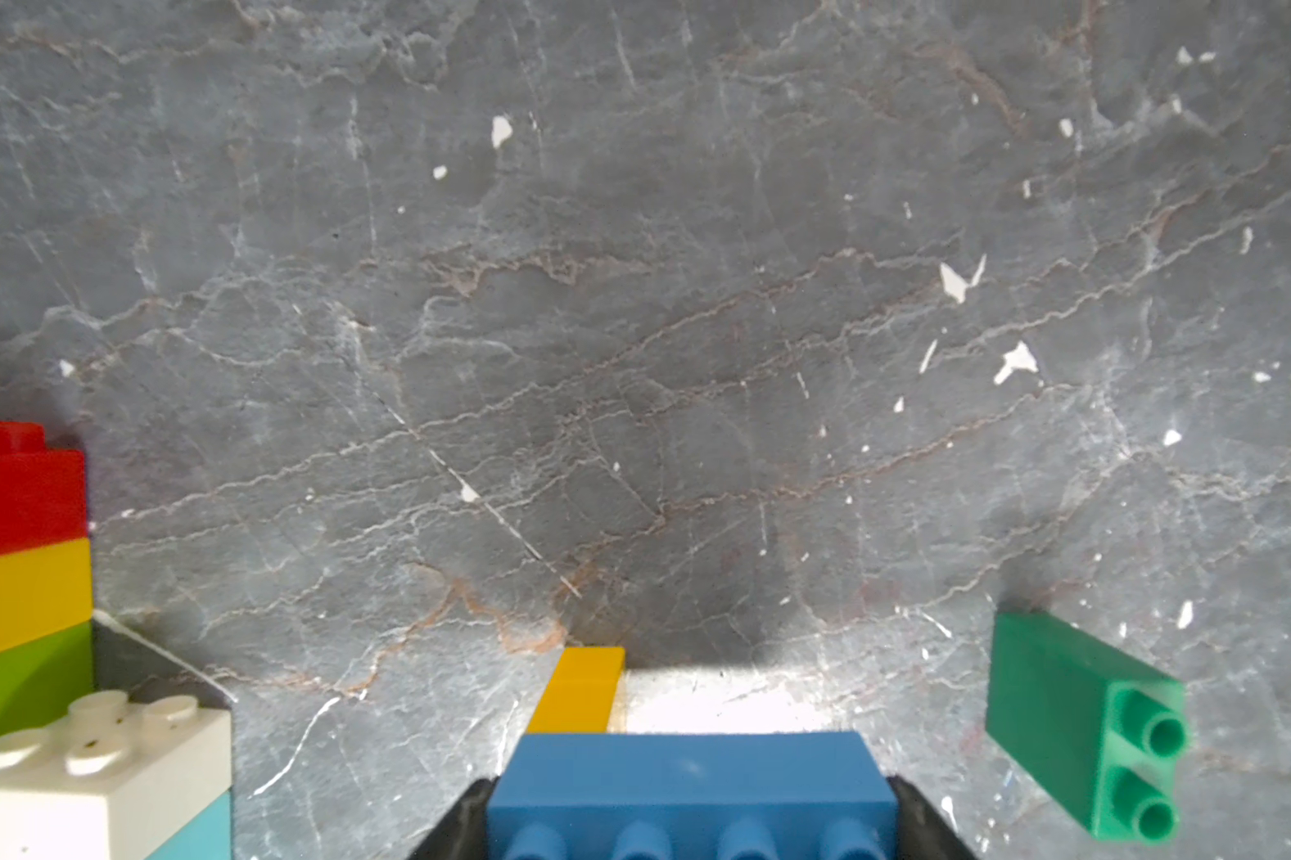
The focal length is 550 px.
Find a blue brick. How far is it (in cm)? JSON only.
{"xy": [695, 857], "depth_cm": 8.4}
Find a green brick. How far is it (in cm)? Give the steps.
Location: (1088, 724)
Edge pixels: (987, 716), (1188, 739)
Size in the image = sqrt((1188 - 987)**2 + (739 - 716)**2) = 202 px
Physical size ~ 4.3 cm
Distance from the camera = focal length * physical size / size in the image = 550 * 4.3 / 202 = 11.7 cm
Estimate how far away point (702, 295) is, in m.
0.130
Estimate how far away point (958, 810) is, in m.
0.150
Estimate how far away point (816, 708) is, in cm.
14.4
